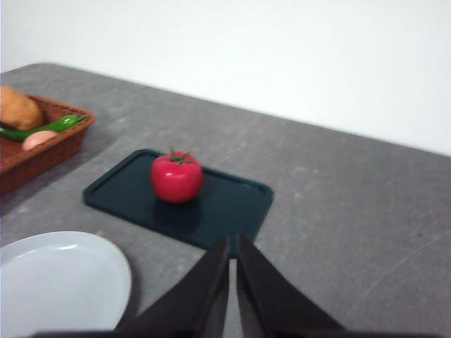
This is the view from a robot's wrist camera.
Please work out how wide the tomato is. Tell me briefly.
75mm
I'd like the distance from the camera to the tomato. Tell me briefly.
That's 446mm.
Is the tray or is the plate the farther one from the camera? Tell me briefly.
the tray
